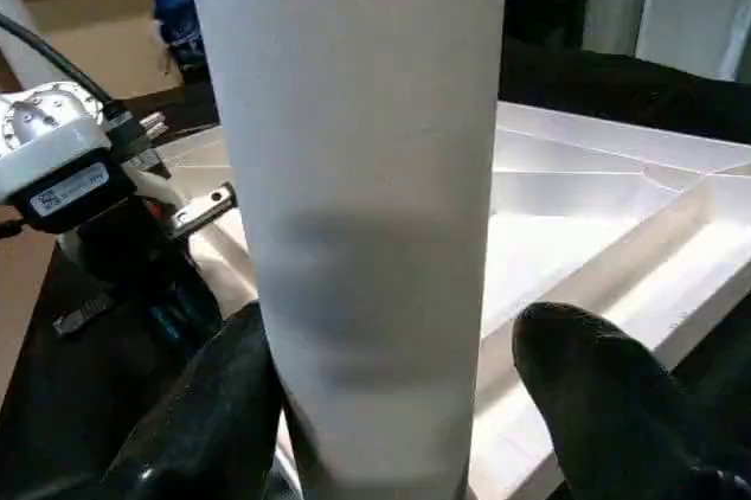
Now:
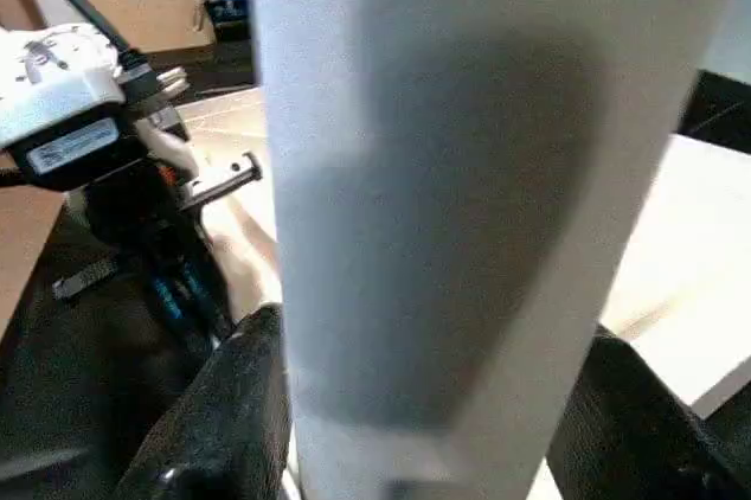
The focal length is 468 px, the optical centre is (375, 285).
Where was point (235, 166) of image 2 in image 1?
[215, 196]
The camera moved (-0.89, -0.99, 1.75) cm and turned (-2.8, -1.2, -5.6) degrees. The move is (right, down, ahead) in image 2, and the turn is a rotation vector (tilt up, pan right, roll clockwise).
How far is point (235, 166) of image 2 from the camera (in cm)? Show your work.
Same point in image 1: (215, 196)
Lens distortion: small
With the camera's turn undone = (215, 196) rotated by (2.8, 1.2, 5.6) degrees = (235, 158)
Parallax in y = 158 - 166 = -8 px, too small to triangulate
Estimated depth ~ 25.6 cm
